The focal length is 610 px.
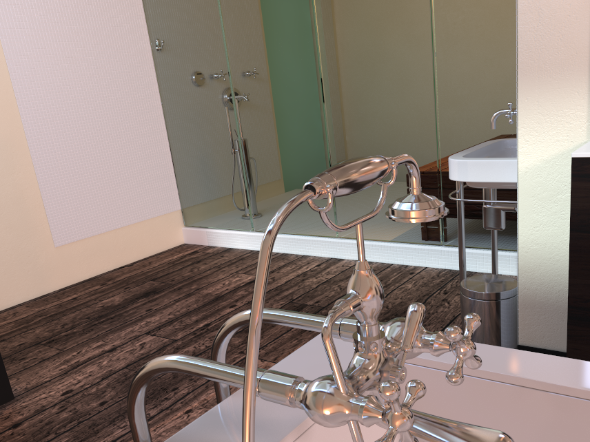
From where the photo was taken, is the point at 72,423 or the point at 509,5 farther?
the point at 509,5

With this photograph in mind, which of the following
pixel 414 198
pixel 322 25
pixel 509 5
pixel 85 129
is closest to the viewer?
pixel 414 198

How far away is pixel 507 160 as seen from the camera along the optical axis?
219cm

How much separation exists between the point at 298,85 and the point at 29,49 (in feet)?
5.08

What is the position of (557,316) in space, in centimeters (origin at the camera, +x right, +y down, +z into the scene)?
(91, 33, 208)

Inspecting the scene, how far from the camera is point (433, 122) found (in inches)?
128

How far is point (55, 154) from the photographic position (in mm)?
3716

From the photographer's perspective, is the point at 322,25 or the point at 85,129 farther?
the point at 85,129

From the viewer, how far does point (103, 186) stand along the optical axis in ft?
13.1

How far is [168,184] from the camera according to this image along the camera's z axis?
445 cm

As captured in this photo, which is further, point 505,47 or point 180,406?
point 505,47

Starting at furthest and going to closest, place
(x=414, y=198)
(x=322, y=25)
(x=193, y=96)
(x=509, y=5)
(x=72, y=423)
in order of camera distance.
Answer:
(x=193, y=96) > (x=322, y=25) > (x=509, y=5) > (x=72, y=423) > (x=414, y=198)

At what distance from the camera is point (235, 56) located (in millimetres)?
3892

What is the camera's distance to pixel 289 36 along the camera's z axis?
363 centimetres

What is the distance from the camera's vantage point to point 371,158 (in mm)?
589

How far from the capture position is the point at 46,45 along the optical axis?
3660 mm

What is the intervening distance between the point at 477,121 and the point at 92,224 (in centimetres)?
244

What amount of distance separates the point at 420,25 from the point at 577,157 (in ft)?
5.97

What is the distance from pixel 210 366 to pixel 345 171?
27 cm

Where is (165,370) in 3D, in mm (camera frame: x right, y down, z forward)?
(-150, 174, 701)

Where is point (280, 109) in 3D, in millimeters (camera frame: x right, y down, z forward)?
(-91, -686, 3796)

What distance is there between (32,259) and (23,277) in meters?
0.12

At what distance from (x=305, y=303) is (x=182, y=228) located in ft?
5.84
